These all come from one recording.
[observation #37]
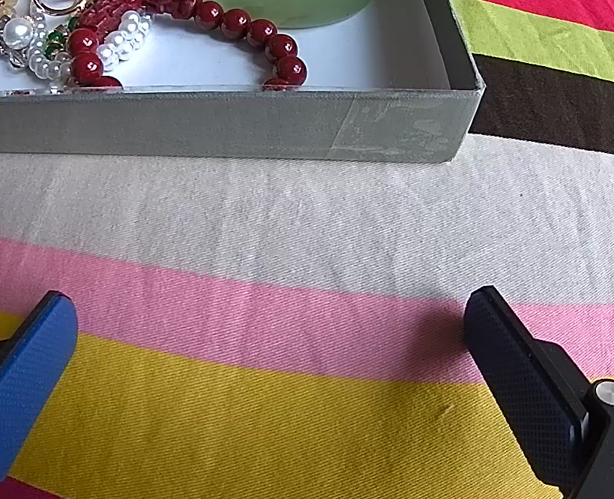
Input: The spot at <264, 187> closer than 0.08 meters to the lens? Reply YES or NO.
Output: NO
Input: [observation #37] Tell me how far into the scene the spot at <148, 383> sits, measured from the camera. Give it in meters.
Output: The depth is 0.107 meters.
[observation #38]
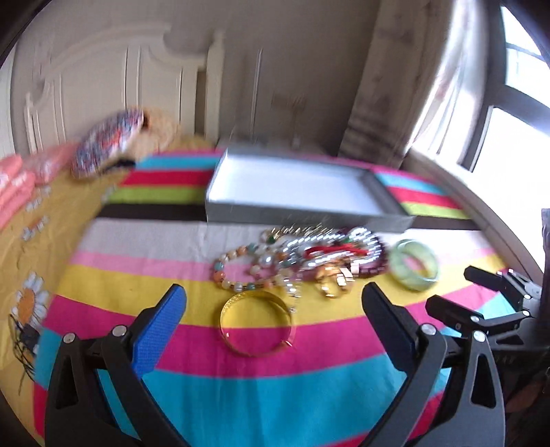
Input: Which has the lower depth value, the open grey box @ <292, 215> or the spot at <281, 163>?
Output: The open grey box @ <292, 215>.
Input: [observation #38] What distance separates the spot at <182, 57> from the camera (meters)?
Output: It's 0.649 meters away.
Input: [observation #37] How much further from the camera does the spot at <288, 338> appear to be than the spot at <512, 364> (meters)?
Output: Approximately 0.024 meters.
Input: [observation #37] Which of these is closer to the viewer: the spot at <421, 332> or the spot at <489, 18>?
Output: I'd say the spot at <421, 332>.
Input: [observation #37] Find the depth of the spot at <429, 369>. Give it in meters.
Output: 0.113 meters.
